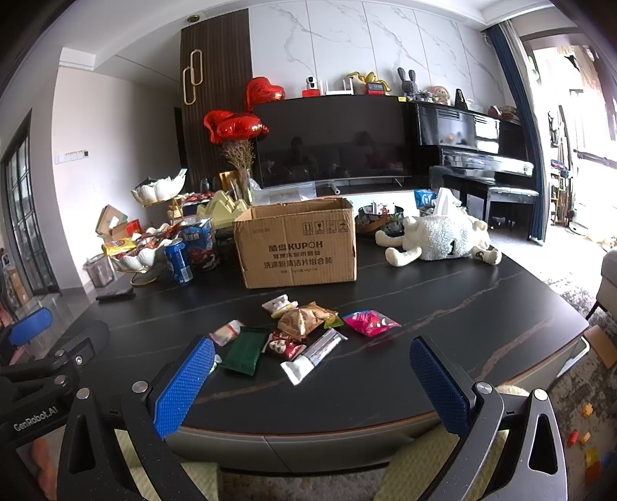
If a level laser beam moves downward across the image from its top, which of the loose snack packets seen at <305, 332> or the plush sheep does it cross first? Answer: the plush sheep
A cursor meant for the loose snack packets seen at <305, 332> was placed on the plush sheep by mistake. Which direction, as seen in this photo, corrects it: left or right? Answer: left
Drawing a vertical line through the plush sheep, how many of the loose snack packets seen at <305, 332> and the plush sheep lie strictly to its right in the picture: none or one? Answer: none
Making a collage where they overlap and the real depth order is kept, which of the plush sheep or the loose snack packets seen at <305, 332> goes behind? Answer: the plush sheep
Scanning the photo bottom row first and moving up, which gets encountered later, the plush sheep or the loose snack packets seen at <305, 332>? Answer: the plush sheep
